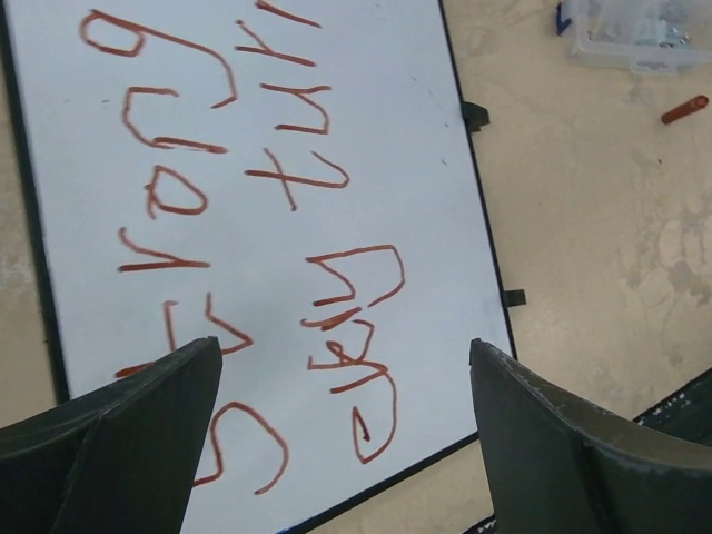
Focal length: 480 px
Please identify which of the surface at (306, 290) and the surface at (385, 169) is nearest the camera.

the surface at (306, 290)

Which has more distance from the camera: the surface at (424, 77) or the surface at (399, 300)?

the surface at (424, 77)

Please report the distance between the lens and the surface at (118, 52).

8.9 in

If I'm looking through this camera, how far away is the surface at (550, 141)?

16.5 in

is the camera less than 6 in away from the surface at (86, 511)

yes

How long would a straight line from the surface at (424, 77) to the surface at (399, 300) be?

6.8 in

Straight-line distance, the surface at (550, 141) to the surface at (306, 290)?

11.0 in

